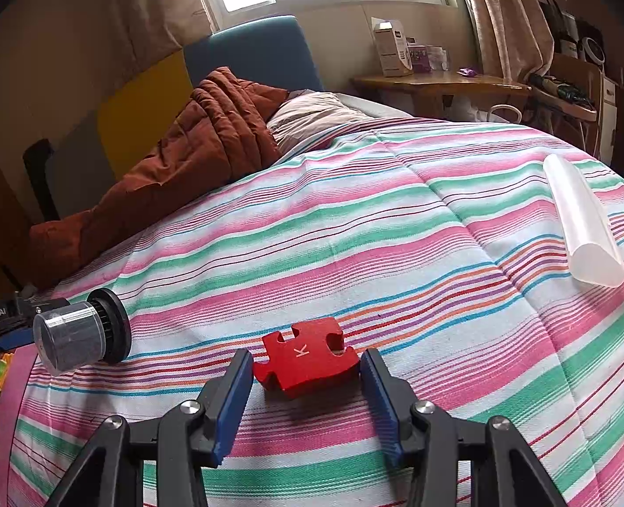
Which lies at a shorter distance from the camera: pixel [355, 306] or pixel [262, 185]? Answer in a sentence.
Answer:
The nearer one is pixel [355, 306].
Which is the far one, pixel [223, 367] or pixel [318, 422]? Answer in a sentence.
Answer:
I think pixel [223, 367].
how far away is pixel [392, 318] from the camera in this shot
Tell me briefly.
Answer:
Roughly 13.3 cm.
Depth to pixel [481, 264], please. Tell me briefly.
Answer:
Estimated at 14.1 cm.
Let me know whether pixel [255, 346] is farther from the camera than 9 cm. (Y/N)
Answer:
Y
